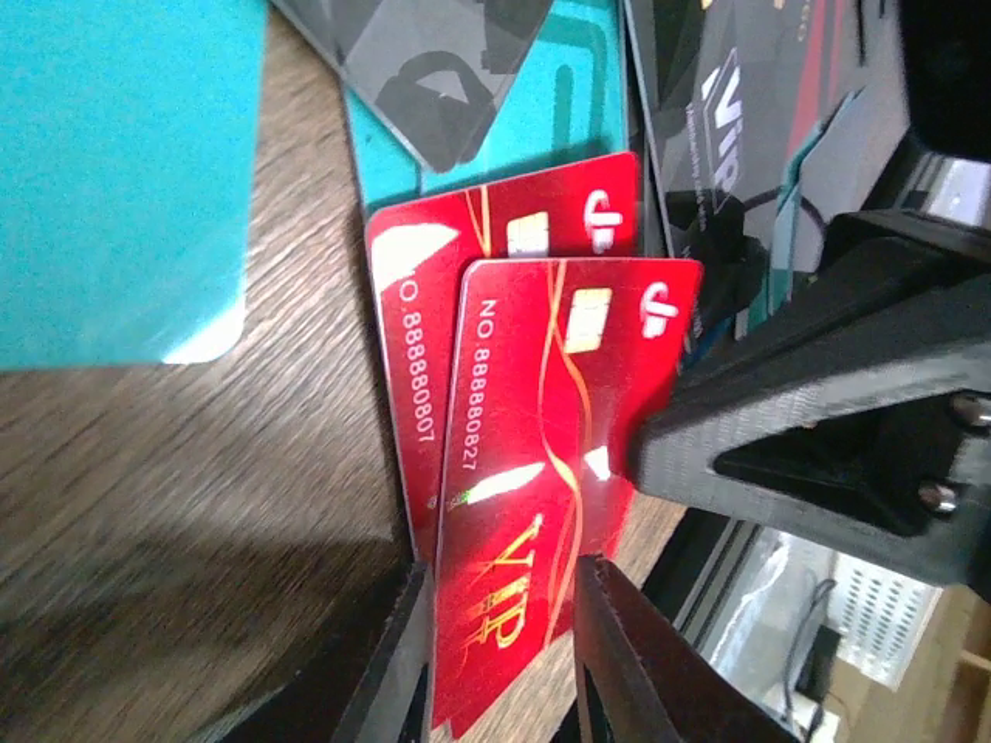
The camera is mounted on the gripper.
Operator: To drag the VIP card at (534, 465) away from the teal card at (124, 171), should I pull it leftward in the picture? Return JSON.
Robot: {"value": "no"}
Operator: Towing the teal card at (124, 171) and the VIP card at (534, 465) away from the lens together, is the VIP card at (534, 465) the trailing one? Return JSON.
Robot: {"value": "no"}
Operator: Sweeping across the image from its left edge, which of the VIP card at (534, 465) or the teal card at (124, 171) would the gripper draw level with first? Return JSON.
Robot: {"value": "the teal card"}
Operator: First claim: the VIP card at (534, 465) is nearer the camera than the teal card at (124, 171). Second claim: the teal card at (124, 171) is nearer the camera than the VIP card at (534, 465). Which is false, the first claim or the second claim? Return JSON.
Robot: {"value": "the first claim"}
